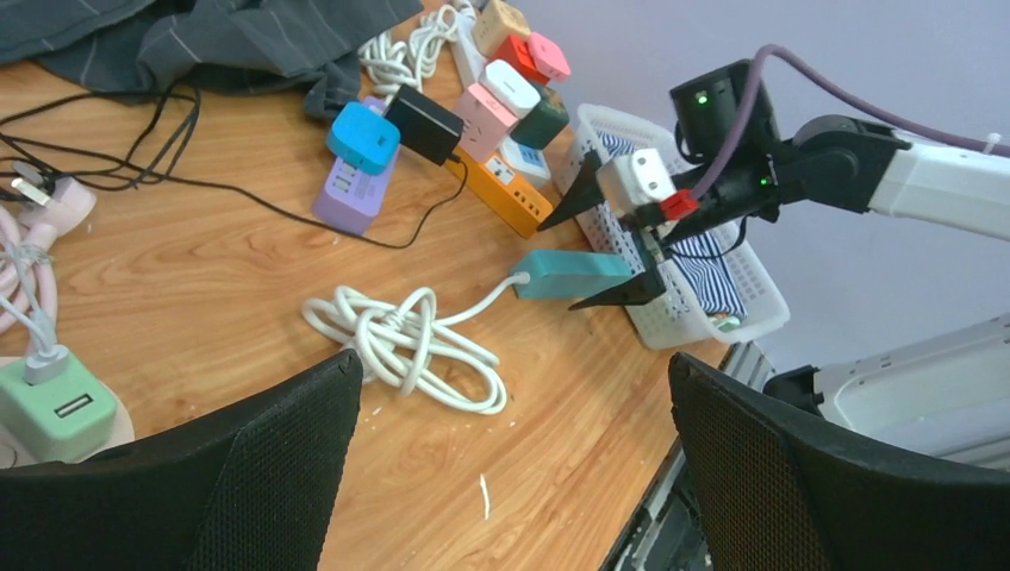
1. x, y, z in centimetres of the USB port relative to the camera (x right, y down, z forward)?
(-18.4, 4.8, 21.3)
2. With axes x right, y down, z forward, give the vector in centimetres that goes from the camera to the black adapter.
(-8.3, -16.0, 48.8)
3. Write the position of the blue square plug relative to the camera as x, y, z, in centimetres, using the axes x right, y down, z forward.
(-13.3, -13.6, 45.5)
